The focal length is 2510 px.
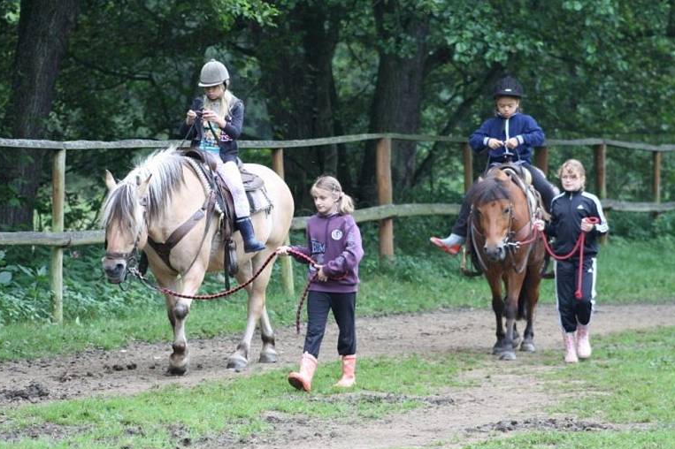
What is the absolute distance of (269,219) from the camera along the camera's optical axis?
20764 mm

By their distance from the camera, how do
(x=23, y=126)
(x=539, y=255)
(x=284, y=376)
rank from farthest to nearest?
(x=23, y=126)
(x=539, y=255)
(x=284, y=376)

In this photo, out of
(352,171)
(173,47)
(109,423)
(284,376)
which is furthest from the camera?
(352,171)

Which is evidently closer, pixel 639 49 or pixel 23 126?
pixel 23 126

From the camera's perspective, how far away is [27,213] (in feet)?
86.2

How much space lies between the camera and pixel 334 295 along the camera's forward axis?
1714 centimetres

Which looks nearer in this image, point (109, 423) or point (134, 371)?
point (109, 423)

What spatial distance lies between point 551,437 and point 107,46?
1912cm

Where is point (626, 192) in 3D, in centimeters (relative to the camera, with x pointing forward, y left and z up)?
(4520, -522, 58)

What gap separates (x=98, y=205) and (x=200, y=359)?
26.5ft

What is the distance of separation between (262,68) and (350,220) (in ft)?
54.1

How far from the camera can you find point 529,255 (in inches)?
876

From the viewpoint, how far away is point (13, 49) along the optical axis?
31097 millimetres

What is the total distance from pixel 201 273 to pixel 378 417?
13.1 ft

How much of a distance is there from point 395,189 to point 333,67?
6089mm

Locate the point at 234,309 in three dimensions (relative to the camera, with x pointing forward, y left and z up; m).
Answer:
(25.42, 1.04, -0.87)

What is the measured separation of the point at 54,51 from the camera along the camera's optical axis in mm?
26912

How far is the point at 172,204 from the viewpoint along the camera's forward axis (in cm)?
1848

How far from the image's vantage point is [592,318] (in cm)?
2688

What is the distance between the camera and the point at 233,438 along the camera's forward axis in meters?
13.8

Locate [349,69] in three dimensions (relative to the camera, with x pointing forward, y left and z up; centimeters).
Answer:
(4081, -19, 253)

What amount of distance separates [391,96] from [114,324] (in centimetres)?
1333

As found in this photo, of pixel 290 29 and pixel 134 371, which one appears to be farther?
pixel 290 29
